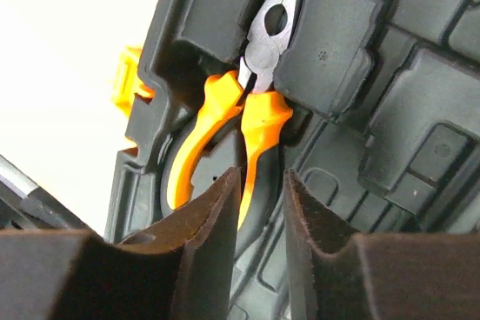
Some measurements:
Suppose the black tool case at x=416, y=74 gets nudged to the right in the picture; would it end up more centred?
A) yes B) no

B

To slide the black tool case at x=416, y=74 away from the centre of the photo, which side of it should you push on, right or left?
A) right B) left

B

